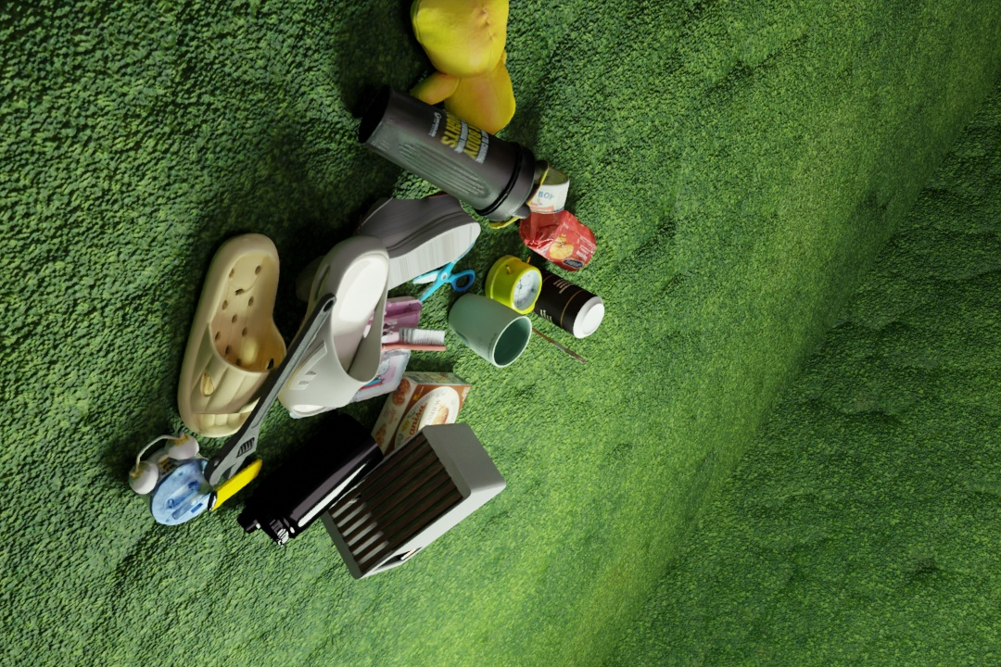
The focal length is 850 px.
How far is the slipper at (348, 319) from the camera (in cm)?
98.4
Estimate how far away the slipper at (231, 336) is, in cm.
94.7
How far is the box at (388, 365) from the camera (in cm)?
112.7
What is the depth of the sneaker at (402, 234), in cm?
103.1
